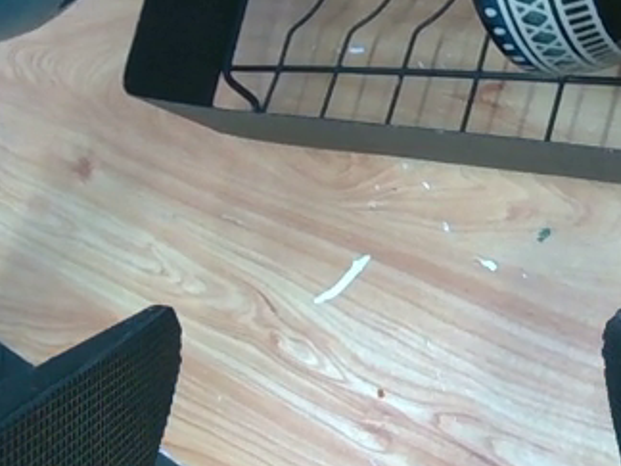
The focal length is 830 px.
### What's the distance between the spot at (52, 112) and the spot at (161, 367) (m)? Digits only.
0.422

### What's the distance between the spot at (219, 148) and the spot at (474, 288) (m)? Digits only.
0.168

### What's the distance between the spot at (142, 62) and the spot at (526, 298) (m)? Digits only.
0.191

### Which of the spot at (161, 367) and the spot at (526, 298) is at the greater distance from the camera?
spot at (526, 298)

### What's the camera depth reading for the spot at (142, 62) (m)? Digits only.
0.365

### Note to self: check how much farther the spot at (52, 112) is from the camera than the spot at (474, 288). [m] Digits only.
0.214

